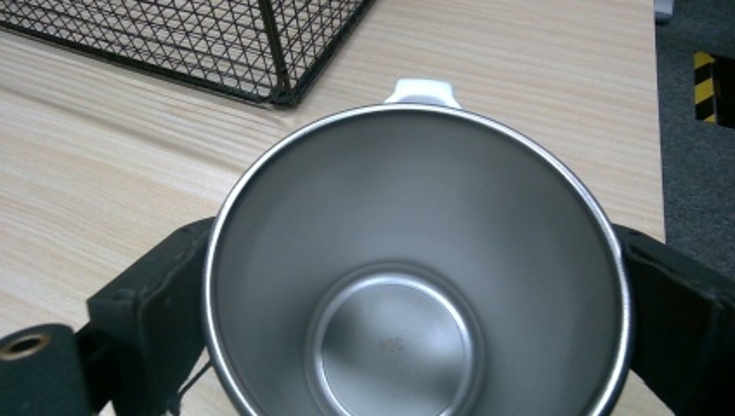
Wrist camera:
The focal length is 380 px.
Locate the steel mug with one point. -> (415,286)
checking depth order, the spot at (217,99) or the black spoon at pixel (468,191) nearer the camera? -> not found
